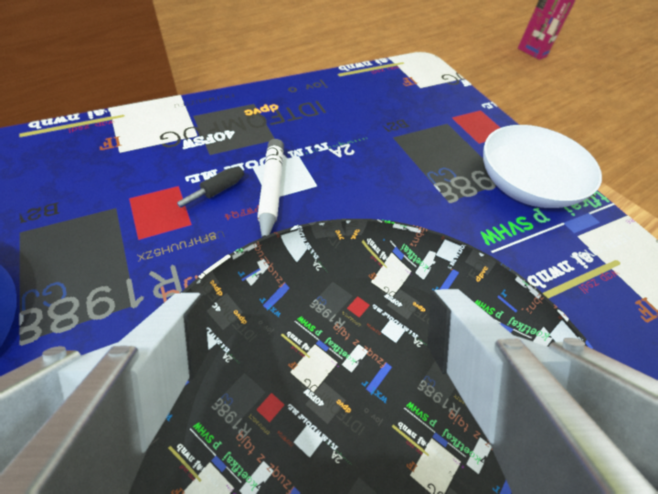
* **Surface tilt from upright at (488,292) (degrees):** 48
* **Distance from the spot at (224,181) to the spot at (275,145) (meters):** 0.044
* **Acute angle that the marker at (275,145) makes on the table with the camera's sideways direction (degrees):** 90
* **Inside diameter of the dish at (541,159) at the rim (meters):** 0.073
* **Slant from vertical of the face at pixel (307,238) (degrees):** 31
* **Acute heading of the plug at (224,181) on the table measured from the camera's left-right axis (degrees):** 45
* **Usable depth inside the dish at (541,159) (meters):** 0.012
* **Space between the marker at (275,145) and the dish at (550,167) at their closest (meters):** 0.134
